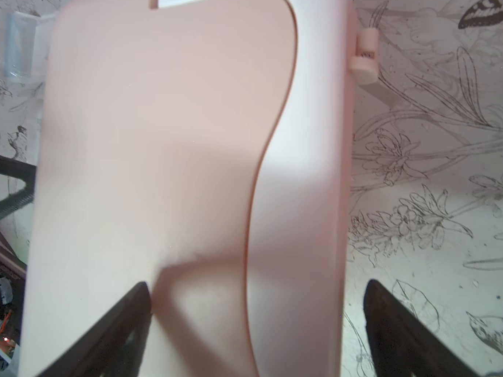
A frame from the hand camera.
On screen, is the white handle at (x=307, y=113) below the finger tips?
No.
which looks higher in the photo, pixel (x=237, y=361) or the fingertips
In the photo, the fingertips appear higher than pixel (x=237, y=361).
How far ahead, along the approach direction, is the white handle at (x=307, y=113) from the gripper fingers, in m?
The approach depth from the fingertips to the white handle at (x=307, y=113) is about 0.019 m.
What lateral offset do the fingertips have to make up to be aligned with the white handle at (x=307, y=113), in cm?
The left/right displacement of the white handle at (x=307, y=113) relative to the tool tip is 1.7 cm to the right.
